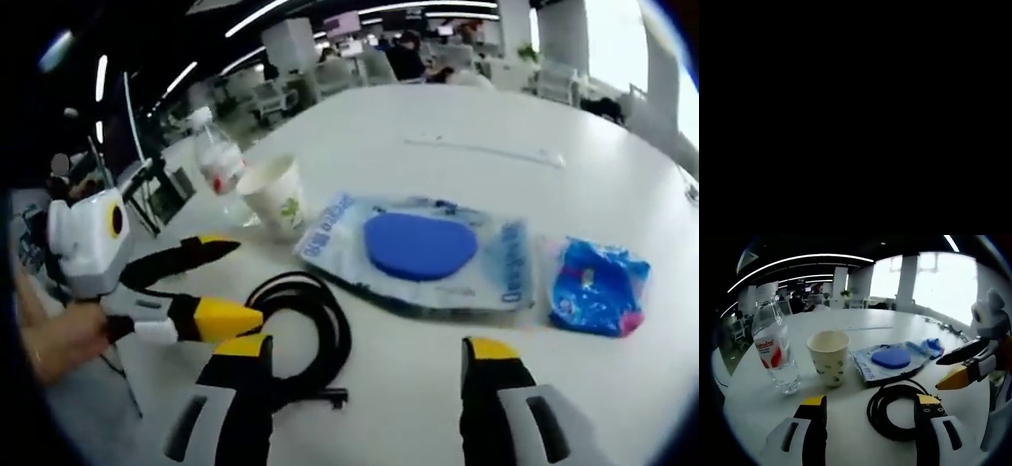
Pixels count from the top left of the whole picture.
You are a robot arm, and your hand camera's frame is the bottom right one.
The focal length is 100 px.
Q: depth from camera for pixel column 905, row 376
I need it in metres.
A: About 0.211 metres.
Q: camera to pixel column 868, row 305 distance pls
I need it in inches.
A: About 108.5 inches.
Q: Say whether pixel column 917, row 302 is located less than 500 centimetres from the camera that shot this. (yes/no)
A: Yes.
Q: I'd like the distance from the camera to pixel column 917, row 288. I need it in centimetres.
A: About 212.4 centimetres.
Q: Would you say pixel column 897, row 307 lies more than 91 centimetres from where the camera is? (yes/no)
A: Yes.
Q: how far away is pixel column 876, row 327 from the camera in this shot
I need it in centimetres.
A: About 48.2 centimetres.
